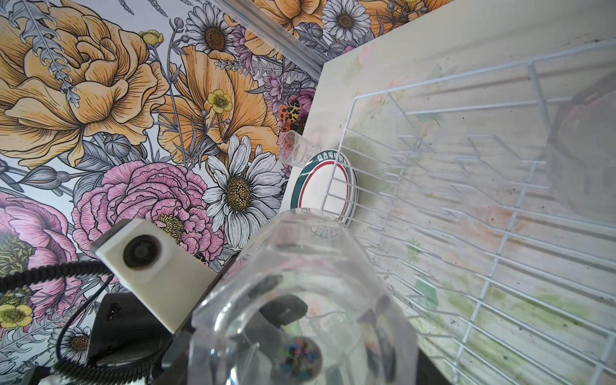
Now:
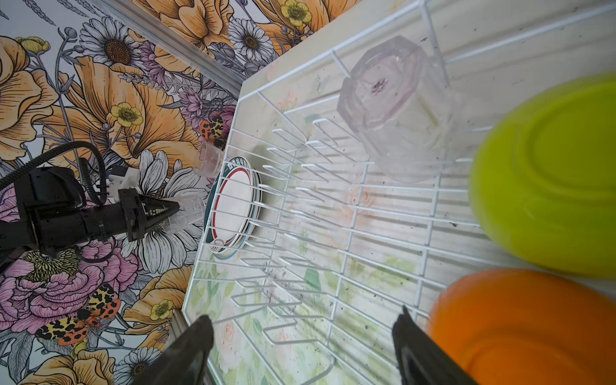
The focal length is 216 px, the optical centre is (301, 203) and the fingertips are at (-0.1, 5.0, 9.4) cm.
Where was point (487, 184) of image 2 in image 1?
out of view
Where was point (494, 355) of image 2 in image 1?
out of view
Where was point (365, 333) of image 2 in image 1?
[503, 363]
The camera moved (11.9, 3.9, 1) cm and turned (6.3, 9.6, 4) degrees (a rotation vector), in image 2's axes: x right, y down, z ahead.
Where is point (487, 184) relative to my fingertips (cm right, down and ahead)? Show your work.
Same point in image 1: out of view, so can't triangulate
Estimated depth ≈ 13.7 cm
Right of the camera = (x − centre x) × depth / focal length = (487 − 301) × 13.7 / 216 = 11.8 cm
Down from the camera = (y − centre y) × depth / focal length = (184 − 203) × 13.7 / 216 = -1.2 cm
From the fingertips = (right, down, depth) − fingertips = (11.8, -1.2, 13.7) − (-0.1, 5.0, 9.4) = (11.9, -6.2, 4.3) cm
Between the fingers? no
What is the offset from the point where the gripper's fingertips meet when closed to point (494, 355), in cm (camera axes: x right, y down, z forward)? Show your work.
Same point in image 1: out of view, so can't triangulate
Estimated depth ≈ 10.8 cm
Right of the camera ≈ 9.7 cm
Down from the camera ≈ 7.1 cm
From the fingertips = (right, down, depth) − fingertips = (9.7, 7.1, 10.8) − (-0.1, 5.0, 9.4) = (9.8, 2.1, 1.4) cm
Between the fingers? no
